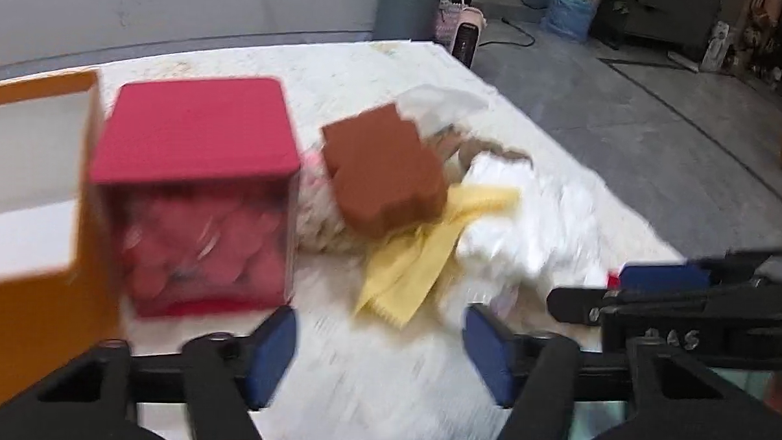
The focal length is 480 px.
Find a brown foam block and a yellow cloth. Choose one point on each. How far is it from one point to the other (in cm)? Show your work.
Brown foam block: at (382, 171), depth ≈ 34.1 cm
Yellow cloth: at (418, 259), depth ≈ 33.3 cm
Offset across the image ≈ 6.6 cm
Depth offset = 34.1 − 33.3 = 0.8 cm
Straight-line distance = √(offset across the image² + depth offset²) = √(6.6² + 0.8²) = 6.6 cm
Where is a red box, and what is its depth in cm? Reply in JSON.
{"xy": [198, 195], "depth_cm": 25.0}
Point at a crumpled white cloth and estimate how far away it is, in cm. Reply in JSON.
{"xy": [528, 220], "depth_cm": 33.1}
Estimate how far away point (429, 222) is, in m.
0.331
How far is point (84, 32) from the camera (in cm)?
142.8
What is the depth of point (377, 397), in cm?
28.9
